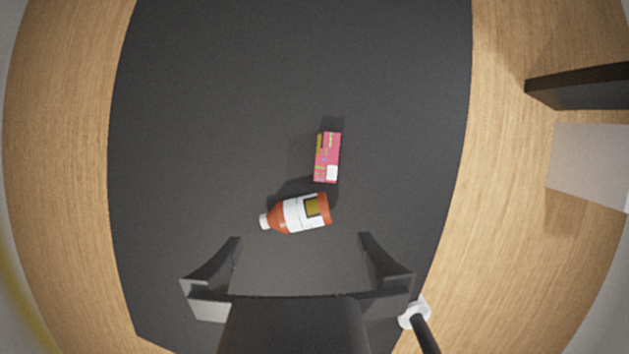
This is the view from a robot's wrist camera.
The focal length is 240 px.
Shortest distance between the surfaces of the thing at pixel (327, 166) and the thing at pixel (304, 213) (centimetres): 1.9 centimeters
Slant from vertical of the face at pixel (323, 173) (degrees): 90°
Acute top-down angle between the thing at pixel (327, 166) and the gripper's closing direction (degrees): 83°
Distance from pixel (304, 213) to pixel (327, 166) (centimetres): 9.8 centimeters
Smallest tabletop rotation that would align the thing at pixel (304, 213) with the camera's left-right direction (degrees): 14°
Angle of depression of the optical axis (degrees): 80°
